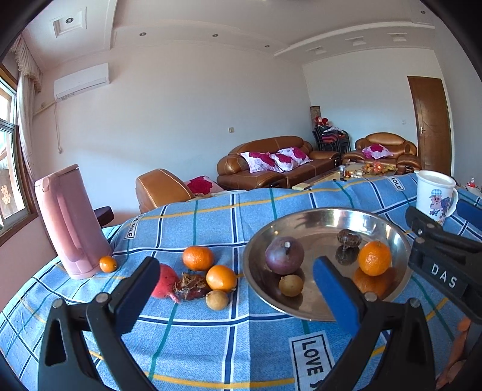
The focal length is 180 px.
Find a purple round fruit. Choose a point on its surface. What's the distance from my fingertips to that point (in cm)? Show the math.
Where the fingertips would meet: pixel (235, 253), depth ≈ 13.1 cm
Purple round fruit: pixel (284, 255), depth ≈ 21.6 cm
Ahead = object depth - fingertip depth = 21.6 - 13.1 = 8.5 cm
Right of the fingertips ≈ 6.0 cm
Down from the fingertips ≈ 2.6 cm
Total distance = √(ahead² + right² + down²) = √(8.5² + 6.0² + 2.6²) = 10.7 cm
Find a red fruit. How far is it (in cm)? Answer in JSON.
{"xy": [164, 281], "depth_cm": 21.4}
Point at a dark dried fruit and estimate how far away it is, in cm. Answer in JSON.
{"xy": [191, 286], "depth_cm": 21.3}
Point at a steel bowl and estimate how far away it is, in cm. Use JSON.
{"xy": [389, 229], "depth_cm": 20.5}
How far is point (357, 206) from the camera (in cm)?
30.6
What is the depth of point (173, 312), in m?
0.196
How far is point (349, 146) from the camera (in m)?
3.448
